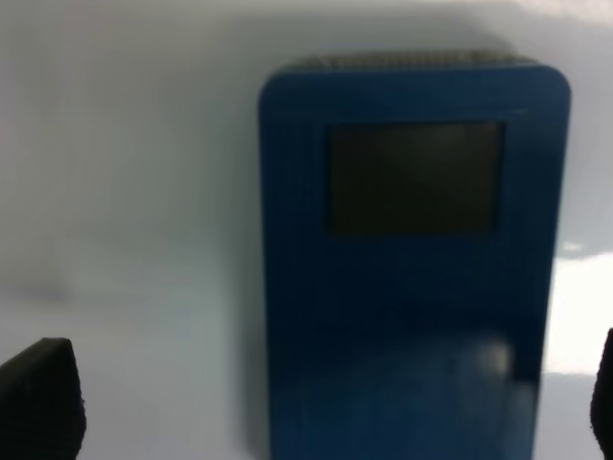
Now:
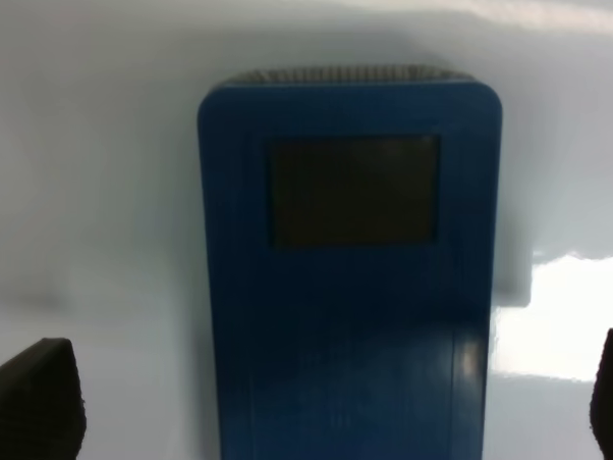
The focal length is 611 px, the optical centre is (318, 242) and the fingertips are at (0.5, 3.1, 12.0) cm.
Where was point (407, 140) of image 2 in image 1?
[470, 127]
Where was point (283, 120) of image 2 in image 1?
[347, 106]
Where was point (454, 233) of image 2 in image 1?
[519, 221]
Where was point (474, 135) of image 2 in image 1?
[540, 121]
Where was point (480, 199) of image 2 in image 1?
[547, 186]
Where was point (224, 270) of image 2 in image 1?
[281, 258]
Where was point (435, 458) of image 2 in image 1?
[485, 453]
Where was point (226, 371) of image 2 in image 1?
[281, 359]
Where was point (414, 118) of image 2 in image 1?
[483, 103]
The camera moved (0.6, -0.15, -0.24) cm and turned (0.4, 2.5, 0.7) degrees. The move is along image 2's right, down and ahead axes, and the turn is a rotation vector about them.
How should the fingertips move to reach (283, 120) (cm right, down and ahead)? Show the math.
In image 1: (347, 106)
Lens distortion: small
With the camera's turn undone = (347, 106) rotated by (-0.4, -2.5, -0.7) degrees = (319, 110)
Disparity in x = 319 - 283 = 36 px
Pixels from centre = 319 - 318 = 1 px
Depth = (focal length · move right - pixels from centre · move ahead) / disparity = (611 · 0.6 - 1 · (-0.24)) / 36 = (366.6 - (-0.24)) / 36 = 366.84 / 36 = 10.2 cm
Right of the camera = (x - centre x) · depth / focal length = (283 - 318) · 10.2 / 611 = -0.6 cm
Down from the camera = (y - centre y) · depth / focal length = (120 - 242) · 10.2 / 611 = -2.0 cm
Offset = (right, down, depth) - fingertips = (-0.6, -2.0, 10.2) - (0.5, 3.1, 12.0) = (-1.1, -5.1, -1.8) cm
Is that point where the fingertips would close? no
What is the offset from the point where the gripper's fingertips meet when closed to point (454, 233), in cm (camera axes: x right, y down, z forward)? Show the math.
In image 1: (519, 221)
Lens distortion: small
With the camera's turn undone = (519, 221) rotated by (-0.4, -2.5, -0.7) degrees = (490, 223)
Disparity in x = 490 - 454 = 36 px
Pixels from centre = 490 - 318 = 172 px
Depth = (focal length · move right - pixels from centre · move ahead) / disparity = (611 · 0.6 - 172 · (-0.24)) / 36 = (366.6 - (-41.28)) / 36 = 407.88 / 36 = 11.3 cm
Right of the camera = (x - centre x) · depth / focal length = (454 - 318) · 11.3 / 611 = 2.5 cm
Down from the camera = (y - centre y) · depth / focal length = (233 - 242) · 11.3 / 611 = -0.2 cm
Offset = (right, down, depth) - fingertips = (2.5, -0.2, 11.3) - (0.5, 3.1, 12.0) = (2.0, -3.3, -0.7) cm
Is that point where the fingertips would close? no
